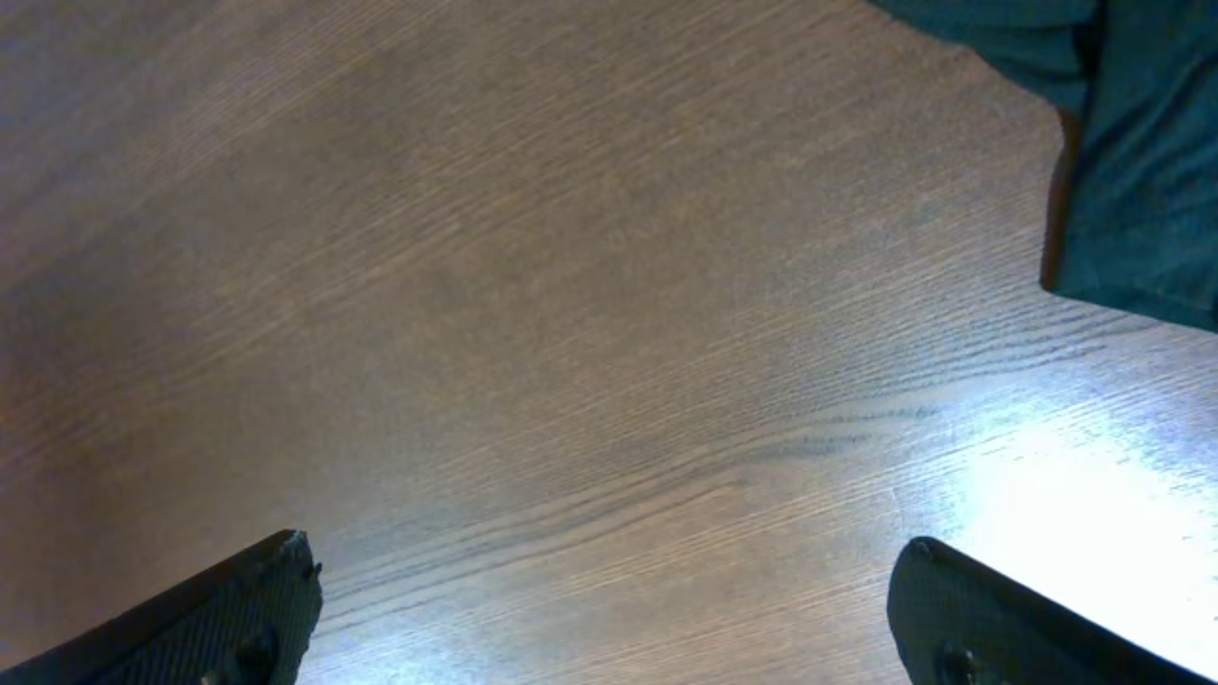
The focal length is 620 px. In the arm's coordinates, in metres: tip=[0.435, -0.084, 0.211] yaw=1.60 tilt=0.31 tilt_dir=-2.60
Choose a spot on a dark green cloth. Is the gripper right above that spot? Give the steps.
Dark green cloth: at (1118, 56)
Going straight down, the gripper lands at: (674, 341)
Error right in the picture ≈ 0.175 m
Error up in the picture ≈ 0.122 m
Picture right, in the arm's axes = (cos(yaw), sin(yaw)) = (cos(1.60), sin(1.60)) = (-0.029, 1.000)
Picture up, in the arm's axes = (-sin(yaw), cos(yaw)) = (-1.000, -0.029)
Move = error right × picture right + error up × picture up = 0.175 × (-0.029, 1.000) + 0.122 × (-1.000, -0.029) = (-0.127, 0.171) m
Target = tip + move = (0.435, -0.084) + (-0.127, 0.171) = (0.308, 0.087) m
Length of the move = √((-0.127)² + 0.171²) = 0.213 m
Lined up (within 0.02 m)? 0.213 ≥ 0.02, so no
